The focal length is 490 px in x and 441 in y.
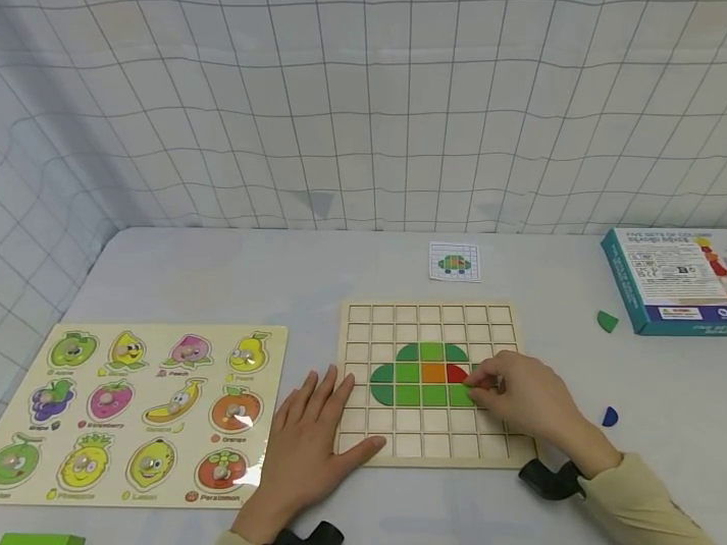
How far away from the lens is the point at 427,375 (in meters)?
0.559

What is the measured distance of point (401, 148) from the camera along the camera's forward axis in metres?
0.589

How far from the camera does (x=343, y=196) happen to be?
665 mm

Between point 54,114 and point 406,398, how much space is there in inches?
21.21

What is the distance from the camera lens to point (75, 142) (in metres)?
0.606

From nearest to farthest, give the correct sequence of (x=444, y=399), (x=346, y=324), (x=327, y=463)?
(x=327, y=463) < (x=444, y=399) < (x=346, y=324)

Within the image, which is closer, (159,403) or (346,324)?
(159,403)

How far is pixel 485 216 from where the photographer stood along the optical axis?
0.682 metres

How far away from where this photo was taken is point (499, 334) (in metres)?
0.597

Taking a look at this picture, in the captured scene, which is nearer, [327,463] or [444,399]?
[327,463]

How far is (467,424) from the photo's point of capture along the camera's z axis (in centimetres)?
52.3

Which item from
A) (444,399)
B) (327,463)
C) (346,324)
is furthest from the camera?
(346,324)

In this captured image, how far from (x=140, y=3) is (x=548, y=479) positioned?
24.88 inches

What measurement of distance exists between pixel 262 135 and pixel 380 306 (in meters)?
0.274

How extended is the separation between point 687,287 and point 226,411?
0.571m

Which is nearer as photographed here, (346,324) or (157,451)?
(157,451)

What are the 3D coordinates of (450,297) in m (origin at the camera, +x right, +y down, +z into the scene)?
(0.114, 0.036, 0.637)

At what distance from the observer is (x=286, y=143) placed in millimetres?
592

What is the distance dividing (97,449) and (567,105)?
64.3cm

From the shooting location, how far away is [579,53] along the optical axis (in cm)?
47.2

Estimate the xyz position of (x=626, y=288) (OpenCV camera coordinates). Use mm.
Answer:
(338, 23, 612)

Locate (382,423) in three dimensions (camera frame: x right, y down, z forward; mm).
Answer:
(21, 180, 529)

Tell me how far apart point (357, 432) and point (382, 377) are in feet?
0.239
